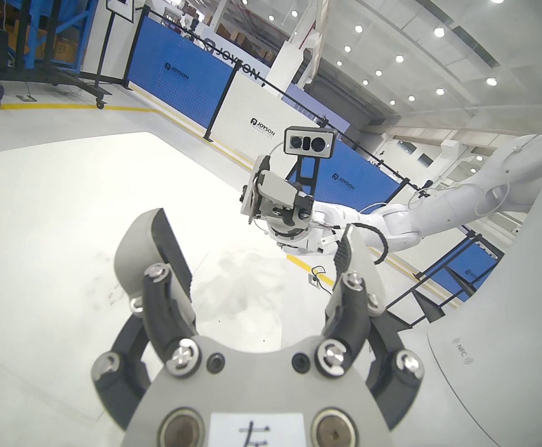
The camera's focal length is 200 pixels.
[request] Give me the depth of the surface at [209, 136]. Answer in a sentence.
[reply] I'd estimate 3.216 m.
[request] How much depth separates the surface at [216, 236] from the surface at [127, 28]? Tell me briefly.
[reply] by 1.928 m
[request] I need to know which is nearer the camera, the surface at [109, 287] or the surface at [48, 186]. Answer in a sentence.
[reply] It's the surface at [109, 287].
[request] Need the closer of the surface at [221, 211] and the surface at [176, 143] to the camera. Answer in a sentence.
[reply] It looks like the surface at [221, 211] is nearer.
[request] For the log: distance between the surface at [216, 236] and the surface at [48, 186]? Tell me briefly.
[reply] 0.310 m
